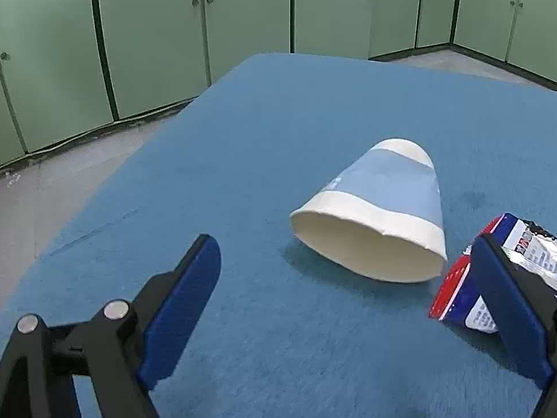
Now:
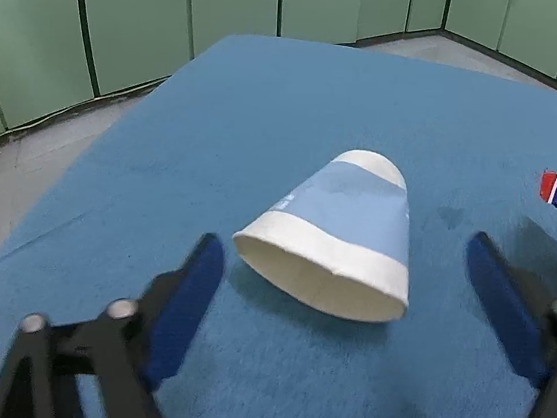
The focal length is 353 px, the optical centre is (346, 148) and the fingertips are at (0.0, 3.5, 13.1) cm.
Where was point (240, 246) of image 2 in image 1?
[296, 224]
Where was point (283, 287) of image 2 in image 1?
[335, 259]
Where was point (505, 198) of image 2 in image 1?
[522, 186]
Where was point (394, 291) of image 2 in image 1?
[434, 247]
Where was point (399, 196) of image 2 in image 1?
[431, 174]
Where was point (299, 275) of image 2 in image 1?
[352, 242]
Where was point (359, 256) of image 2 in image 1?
[403, 220]
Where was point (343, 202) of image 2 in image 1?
[384, 181]
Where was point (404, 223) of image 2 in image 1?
[436, 196]
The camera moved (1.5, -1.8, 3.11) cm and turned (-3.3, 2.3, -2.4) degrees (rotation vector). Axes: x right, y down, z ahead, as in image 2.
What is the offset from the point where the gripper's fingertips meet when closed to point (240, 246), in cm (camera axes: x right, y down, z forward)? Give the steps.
In image 1: (296, 224)
Lens distortion: too large to triangulate
Depth by eye: about 16.0 cm
Right of the camera: about -5.1 cm
Down from the camera: about 4.7 cm
From the fingertips = (right, down, depth) - fingertips = (-5.1, 4.7, 16.0) - (0.0, 3.5, 13.1) = (-5.1, 1.2, 2.9) cm
If I closed now, would that point be between the fingertips? no
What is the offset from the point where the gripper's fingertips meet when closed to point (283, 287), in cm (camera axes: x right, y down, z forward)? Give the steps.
In image 1: (335, 259)
Lens distortion: too large to triangulate
Depth by eye: about 15.9 cm
Right of the camera: about -3.1 cm
Down from the camera: about 6.7 cm
From the fingertips = (right, down, depth) - fingertips = (-3.1, 6.7, 15.9) - (0.0, 3.5, 13.1) = (-3.1, 3.2, 2.8) cm
If I closed now, would that point be between the fingertips? no
